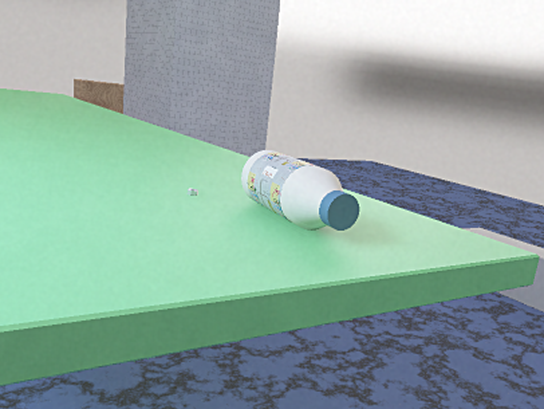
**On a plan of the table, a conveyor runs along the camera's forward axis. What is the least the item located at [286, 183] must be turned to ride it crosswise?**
64°

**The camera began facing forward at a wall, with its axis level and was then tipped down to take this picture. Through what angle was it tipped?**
12°

